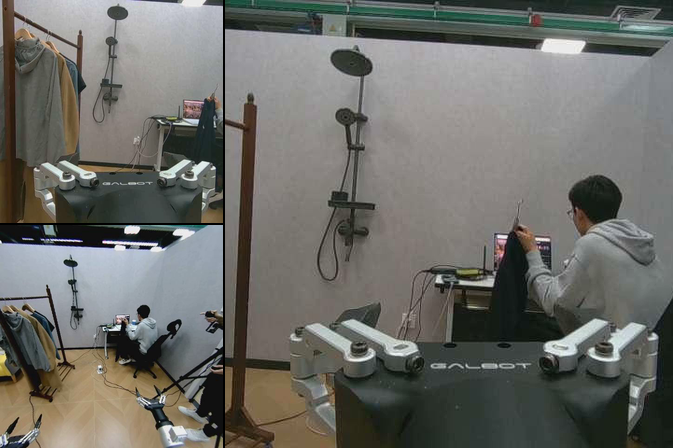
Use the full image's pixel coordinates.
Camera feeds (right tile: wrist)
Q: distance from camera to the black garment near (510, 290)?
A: 127.8 centimeters.
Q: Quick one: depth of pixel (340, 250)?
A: 215.1 centimeters.
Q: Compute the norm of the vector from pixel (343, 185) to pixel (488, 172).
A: 95.7 centimeters.
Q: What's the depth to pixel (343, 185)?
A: 213.7 centimeters.
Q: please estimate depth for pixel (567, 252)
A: 216.6 centimeters.
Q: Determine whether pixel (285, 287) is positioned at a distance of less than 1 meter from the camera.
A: No.
